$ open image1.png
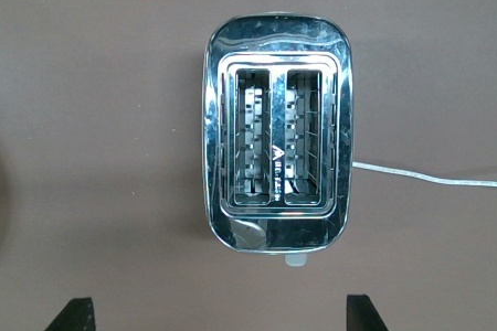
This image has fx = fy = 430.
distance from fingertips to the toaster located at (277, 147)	11.3 in
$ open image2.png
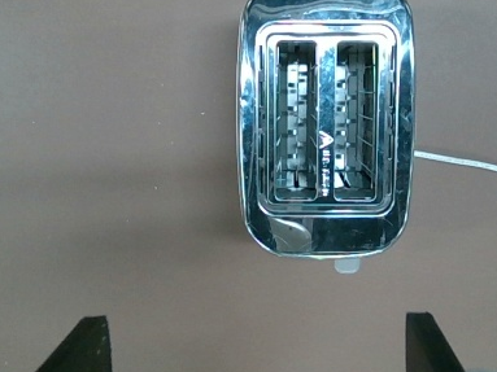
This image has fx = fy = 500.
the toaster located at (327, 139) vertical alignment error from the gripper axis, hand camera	up 1.1 in
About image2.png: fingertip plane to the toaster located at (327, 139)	11.1 in
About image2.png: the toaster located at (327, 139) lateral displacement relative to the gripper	right 1.8 in
